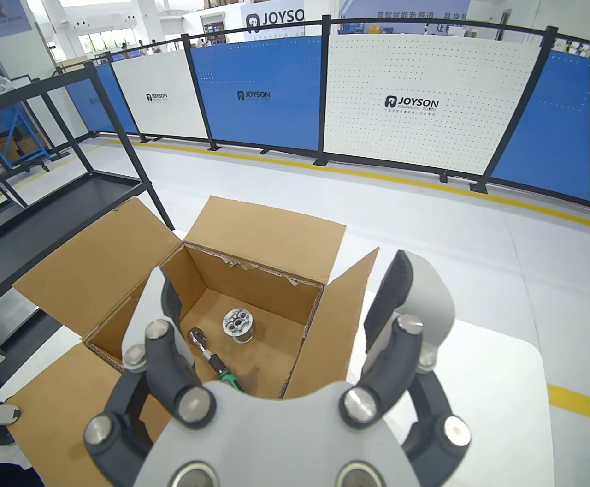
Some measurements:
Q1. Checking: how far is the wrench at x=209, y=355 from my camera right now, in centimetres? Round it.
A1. 42 centimetres

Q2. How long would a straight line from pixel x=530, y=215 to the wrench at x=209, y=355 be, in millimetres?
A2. 2356 millimetres

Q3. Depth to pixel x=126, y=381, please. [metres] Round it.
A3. 0.07 metres

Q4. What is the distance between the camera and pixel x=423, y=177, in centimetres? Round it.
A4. 201 centimetres

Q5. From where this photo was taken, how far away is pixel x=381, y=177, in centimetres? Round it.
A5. 206 centimetres

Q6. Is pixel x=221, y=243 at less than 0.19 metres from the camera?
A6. Nope

